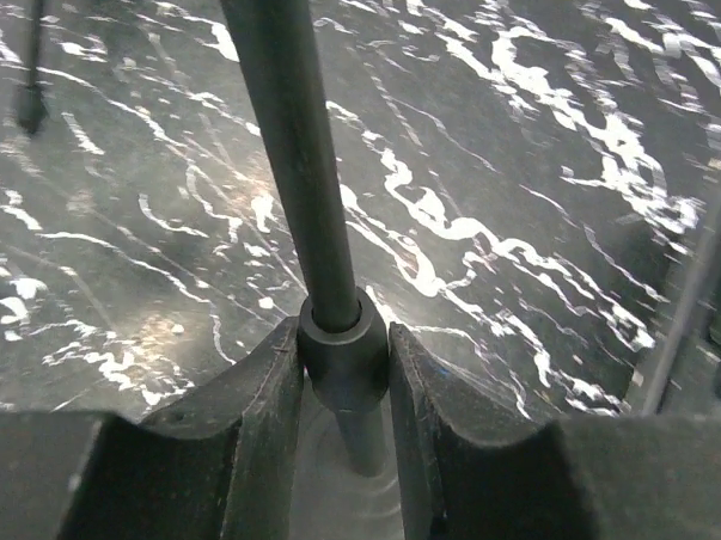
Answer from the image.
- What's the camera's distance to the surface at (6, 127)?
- The surface at (6, 127) has a depth from the camera of 23.4 cm.
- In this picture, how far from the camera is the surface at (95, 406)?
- The camera is separated from the surface at (95, 406) by 22.9 cm.
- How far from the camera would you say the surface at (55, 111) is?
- Seen from the camera, the surface at (55, 111) lies at a depth of 24.2 cm.
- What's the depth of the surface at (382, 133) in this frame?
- The distance from the camera to the surface at (382, 133) is 29.6 cm.
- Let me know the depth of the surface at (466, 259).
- From the lens, the surface at (466, 259) is about 30.1 cm away.
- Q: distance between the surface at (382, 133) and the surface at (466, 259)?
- The actual distance between the surface at (382, 133) and the surface at (466, 259) is close to 9.7 cm.
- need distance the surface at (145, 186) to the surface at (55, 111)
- In the real scene, the surface at (145, 186) and the surface at (55, 111) are separated by 5.9 cm, point to point.
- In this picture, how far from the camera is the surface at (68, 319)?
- The depth at the surface at (68, 319) is 23.1 cm.
